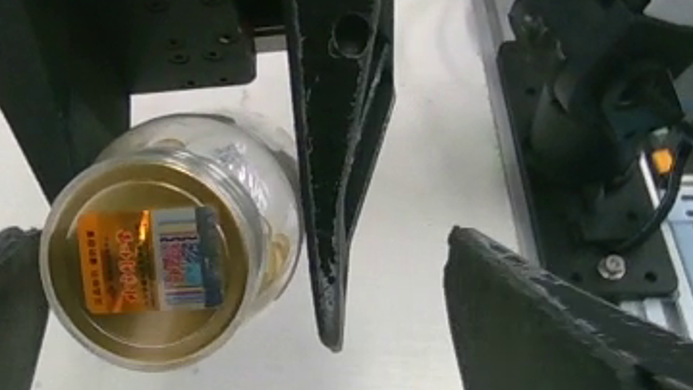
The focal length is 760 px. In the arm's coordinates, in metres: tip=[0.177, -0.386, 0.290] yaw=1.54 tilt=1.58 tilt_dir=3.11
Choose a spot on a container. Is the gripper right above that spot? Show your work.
Container: pixel (172, 240)
Spot straight below the gripper: (244, 247)
Offset right in the picture: about -0.011 m
Offset up in the picture: about -0.008 m
Picture right, in the arm's axes = (cos(yaw), sin(yaw)) = (cos(1.54), sin(1.54)) = (0.031, 1.000)
Picture up, in the arm's axes = (-sin(yaw), cos(yaw)) = (-1.000, 0.031)
Move = offset right * picture right + offset up * picture up = -0.011 * (0.031, 1.000) + (-0.008) * (-1.000, 0.031) = (0.008, -0.011) m
Target = tip + move = (0.177, -0.386) + (0.008, -0.011) = (0.185, -0.397) m
Length of the move = sqrt(0.008^2 + (-0.011)^2) = 0.014 m
Lined up (within 0.02 m)? 0.014 < 0.02, so yes
